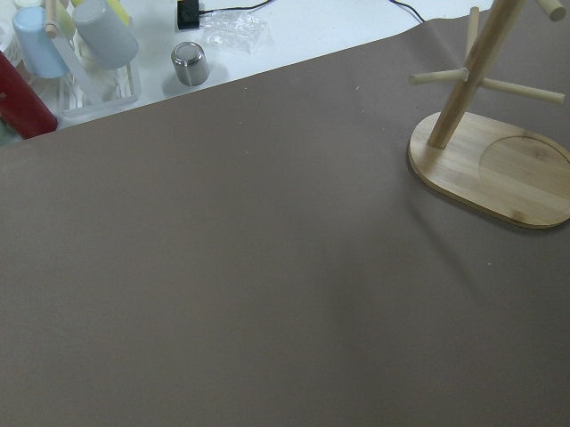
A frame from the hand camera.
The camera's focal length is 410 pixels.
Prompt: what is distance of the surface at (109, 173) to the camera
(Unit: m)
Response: 0.548 metres

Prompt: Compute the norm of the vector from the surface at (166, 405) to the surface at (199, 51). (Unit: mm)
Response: 555 millimetres

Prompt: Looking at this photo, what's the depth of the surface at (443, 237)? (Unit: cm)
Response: 49.5 centimetres

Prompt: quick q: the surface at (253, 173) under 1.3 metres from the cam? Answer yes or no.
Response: Yes

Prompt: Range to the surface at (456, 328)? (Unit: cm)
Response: 44.9 centimetres

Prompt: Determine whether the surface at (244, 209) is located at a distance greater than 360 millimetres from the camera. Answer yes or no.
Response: Yes

